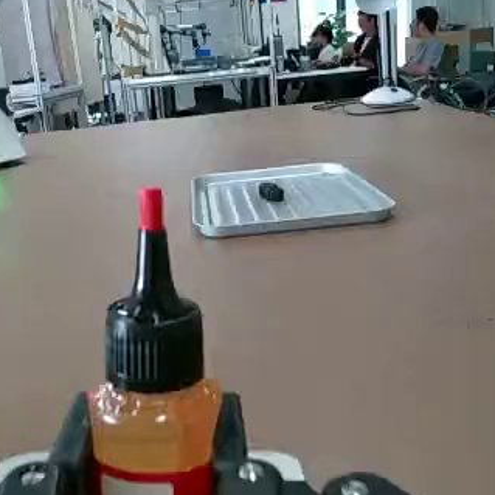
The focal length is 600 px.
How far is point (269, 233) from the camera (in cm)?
57.1
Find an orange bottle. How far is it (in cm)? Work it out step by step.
Pixel: (155, 407)
Edge pixels: (106, 383), (214, 383)
Size in the image = 214 − 106 = 108 px
True size ≈ 2.4 cm
Depth = focal length × true size ÷ size in the image = 600 × 2.4 ÷ 108 = 13.3 cm
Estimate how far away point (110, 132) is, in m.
1.606
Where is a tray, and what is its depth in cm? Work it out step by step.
Pixel: (328, 196)
Edge pixels: (193, 208), (375, 189)
Size in the image = √((375 − 193)² + (208 − 189)²) = 183 px
True size ≈ 19.8 cm
Depth = focal length × true size ÷ size in the image = 600 × 19.8 ÷ 183 = 64.9 cm
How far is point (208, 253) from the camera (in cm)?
53.3
